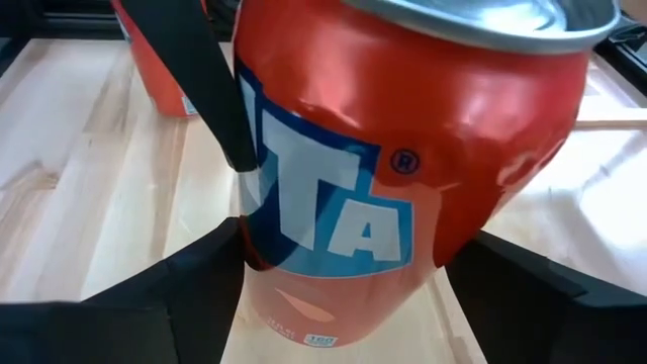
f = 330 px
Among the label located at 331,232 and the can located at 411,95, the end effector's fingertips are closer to the label.
